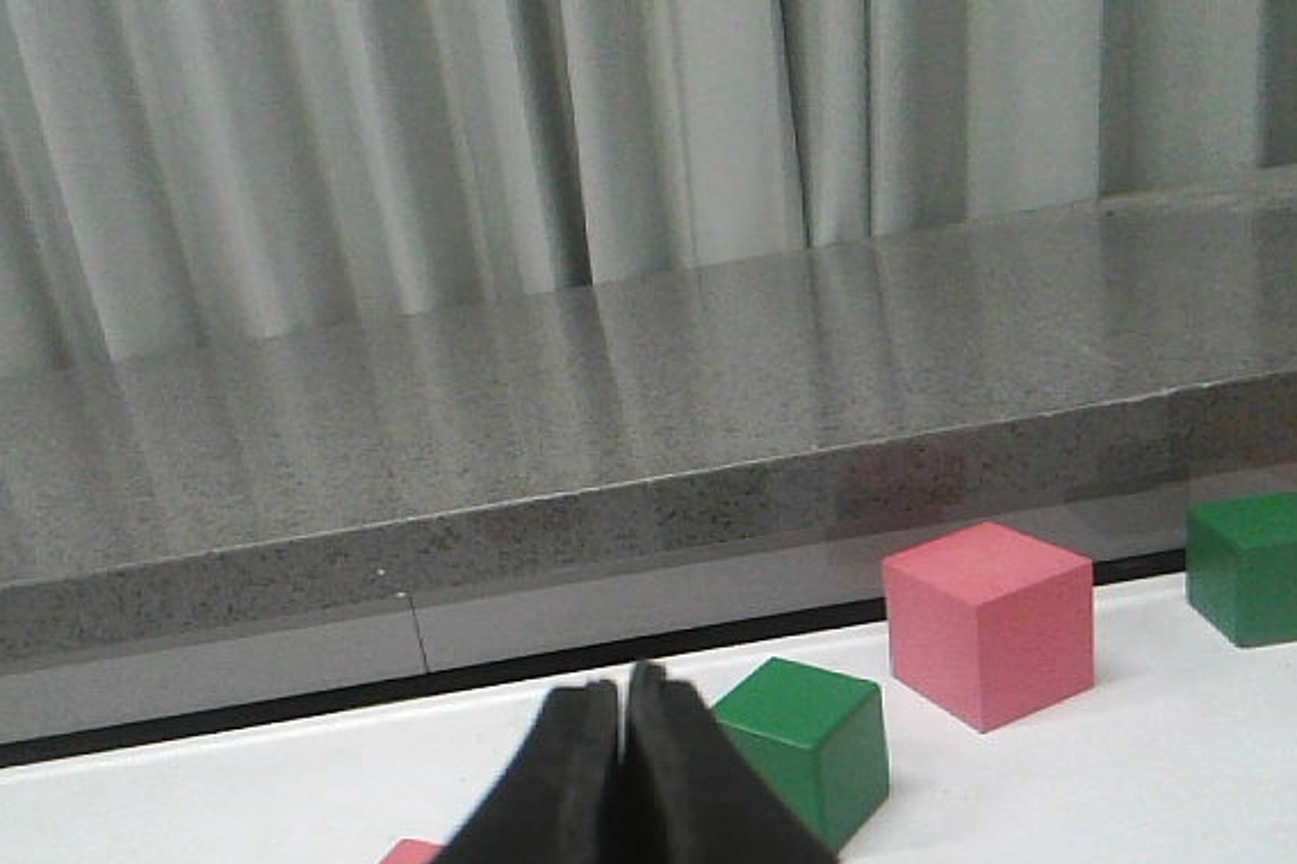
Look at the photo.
[INFO] the pink cube @ 990,605 - width: 8.4 cm.
[INFO] the pink cube @ 990,605 z distance from camera: 44.6 cm.
